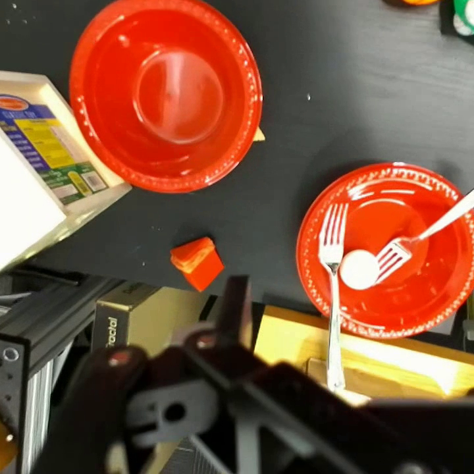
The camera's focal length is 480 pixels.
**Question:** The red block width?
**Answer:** 4.7 centimetres

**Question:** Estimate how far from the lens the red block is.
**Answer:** 48.7 centimetres

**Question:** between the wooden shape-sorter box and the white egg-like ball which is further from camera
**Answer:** the white egg-like ball

